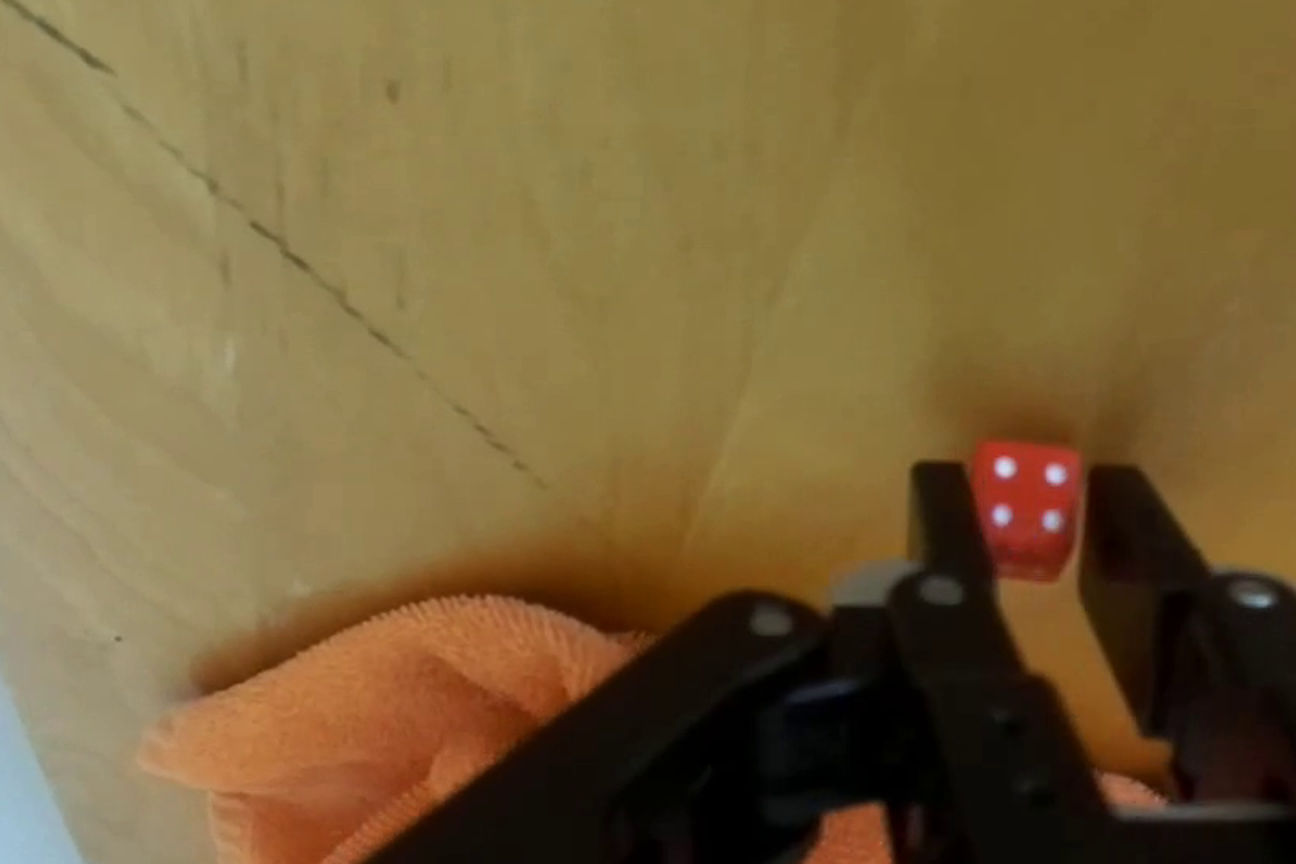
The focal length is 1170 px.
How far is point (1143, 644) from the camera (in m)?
0.141
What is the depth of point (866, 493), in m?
0.190
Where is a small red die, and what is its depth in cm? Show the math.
Position in the image: (1028, 508)
Endpoints: (1016, 580), (1030, 443)
Size in pixels = sqrt((1030 - 1016)**2 + (580 - 443)**2) = 138 px
Real size ~ 1.9 cm
Distance = focal length * real size / size in pixels = 1170 * 1.9 / 138 = 16.1 cm
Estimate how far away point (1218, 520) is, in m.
0.181
